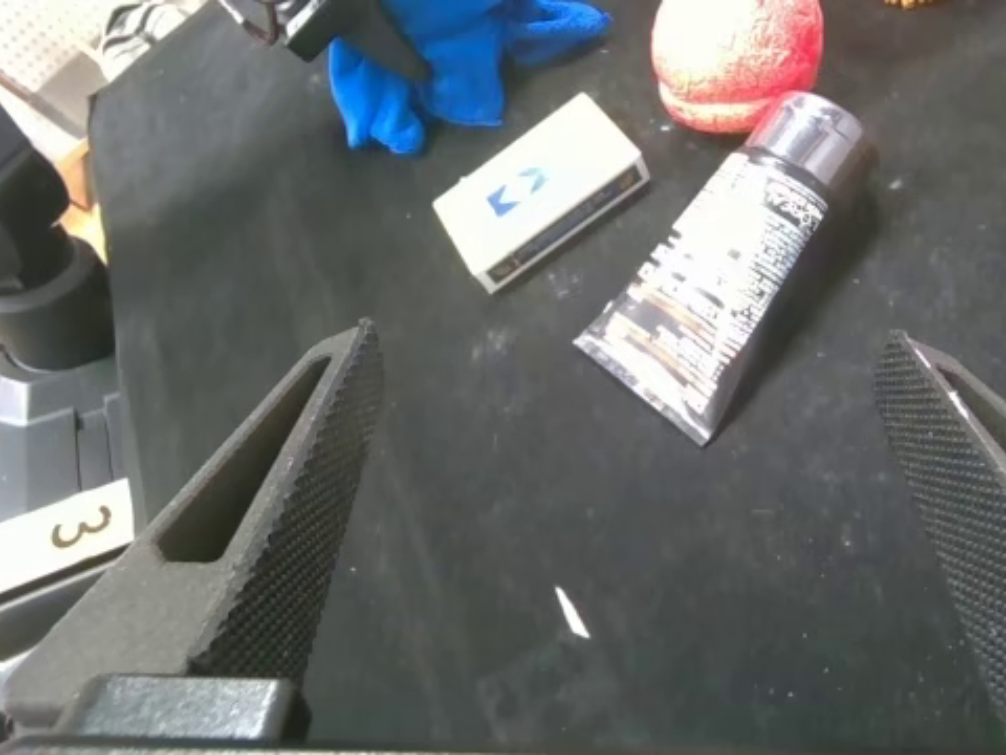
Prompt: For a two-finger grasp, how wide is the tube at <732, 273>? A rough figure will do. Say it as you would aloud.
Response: five centimetres

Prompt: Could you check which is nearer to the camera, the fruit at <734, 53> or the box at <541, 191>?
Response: the fruit

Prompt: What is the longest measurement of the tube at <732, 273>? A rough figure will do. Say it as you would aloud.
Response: thirteen centimetres

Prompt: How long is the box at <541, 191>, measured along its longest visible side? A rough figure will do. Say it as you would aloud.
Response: ten centimetres

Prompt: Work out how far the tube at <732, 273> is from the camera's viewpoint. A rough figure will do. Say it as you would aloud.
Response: twenty-five centimetres

